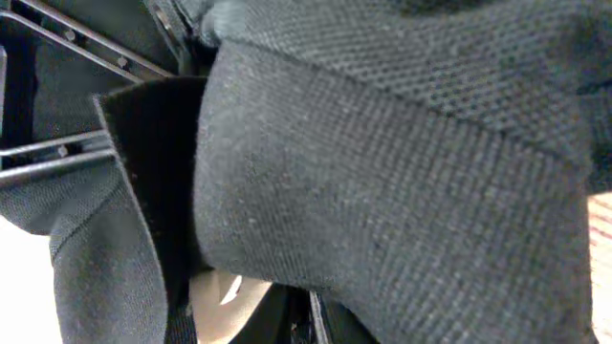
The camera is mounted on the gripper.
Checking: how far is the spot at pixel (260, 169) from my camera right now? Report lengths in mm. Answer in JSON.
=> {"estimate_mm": 70}
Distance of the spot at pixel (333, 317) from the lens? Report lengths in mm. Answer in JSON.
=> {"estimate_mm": 63}
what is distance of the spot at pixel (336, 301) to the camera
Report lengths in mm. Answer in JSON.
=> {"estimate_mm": 70}
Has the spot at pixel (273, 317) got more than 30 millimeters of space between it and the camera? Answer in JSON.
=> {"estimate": true}
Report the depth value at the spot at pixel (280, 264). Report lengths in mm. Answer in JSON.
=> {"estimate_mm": 77}
